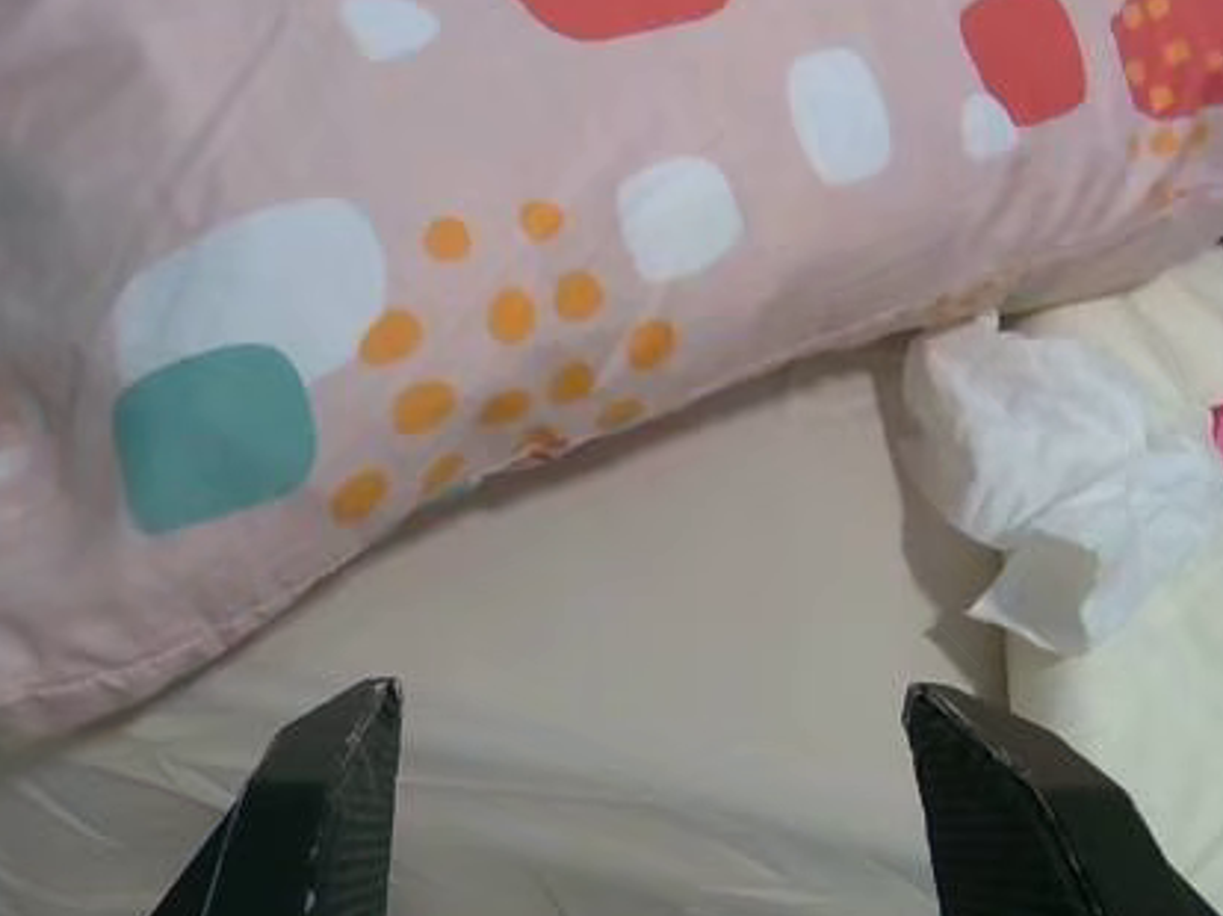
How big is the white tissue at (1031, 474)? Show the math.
Actual size ≈ 12.2 cm
Edges: (908, 366), (1158, 587)
Size in pixels = √((1158 − 908)² + (587 − 366)²) = 334 px
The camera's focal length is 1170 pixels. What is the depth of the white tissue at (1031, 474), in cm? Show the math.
Depth = focal length × actual size ÷ size in pixels = 1170 × 12.2 ÷ 334 = 42.7 cm
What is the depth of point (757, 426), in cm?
44.7
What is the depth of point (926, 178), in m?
0.371
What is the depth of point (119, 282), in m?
0.287
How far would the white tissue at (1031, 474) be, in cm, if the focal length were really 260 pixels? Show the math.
Depth = focal length × actual size ÷ size in pixels = 260 × 12.2 ÷ 334 = 9.5 cm
